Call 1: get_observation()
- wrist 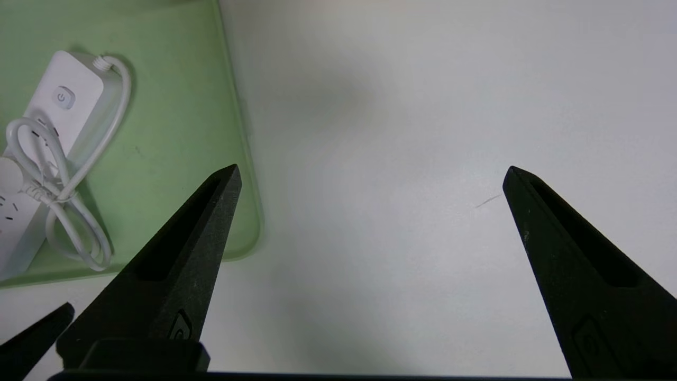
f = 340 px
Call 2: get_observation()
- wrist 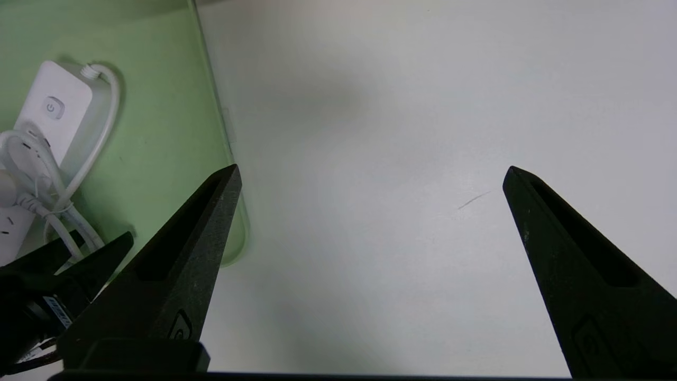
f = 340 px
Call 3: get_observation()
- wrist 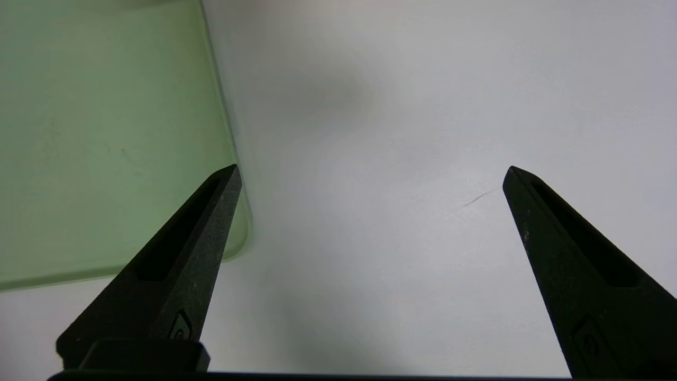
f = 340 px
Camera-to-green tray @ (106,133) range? The estimated depth of the green tray @ (106,133) from the camera is 31.2 centimetres.
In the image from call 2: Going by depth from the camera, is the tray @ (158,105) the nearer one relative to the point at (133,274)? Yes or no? No.
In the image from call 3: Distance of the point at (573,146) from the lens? Along the camera's viewing axis, the point at (573,146) is 28.2 centimetres out.
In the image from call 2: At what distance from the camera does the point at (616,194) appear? The point at (616,194) lies at roughly 29.0 centimetres from the camera.
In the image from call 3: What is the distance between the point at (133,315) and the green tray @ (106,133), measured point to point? Taking depth into account, the point at (133,315) and the green tray @ (106,133) are 31.4 centimetres apart.
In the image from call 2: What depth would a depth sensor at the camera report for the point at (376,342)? The photo places the point at (376,342) at a depth of 33.7 centimetres.
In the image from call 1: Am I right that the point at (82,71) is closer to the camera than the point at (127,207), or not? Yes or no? Yes.
